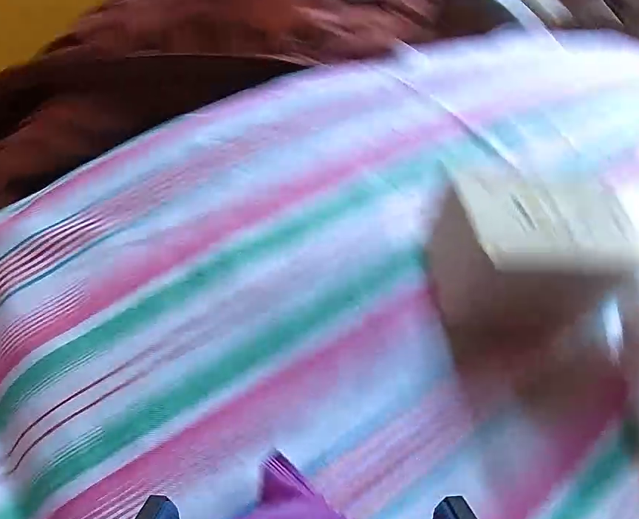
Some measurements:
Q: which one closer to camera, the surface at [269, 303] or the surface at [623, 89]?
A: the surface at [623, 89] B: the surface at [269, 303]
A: B: the surface at [269, 303]
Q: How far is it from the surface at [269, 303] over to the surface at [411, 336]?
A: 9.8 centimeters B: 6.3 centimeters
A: B: 6.3 centimeters
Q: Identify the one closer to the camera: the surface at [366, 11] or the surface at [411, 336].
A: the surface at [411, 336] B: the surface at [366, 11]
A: A: the surface at [411, 336]
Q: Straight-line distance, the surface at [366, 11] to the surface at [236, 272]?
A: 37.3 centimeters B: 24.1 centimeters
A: A: 37.3 centimeters
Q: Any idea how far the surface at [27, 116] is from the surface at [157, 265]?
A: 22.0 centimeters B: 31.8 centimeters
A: A: 22.0 centimeters
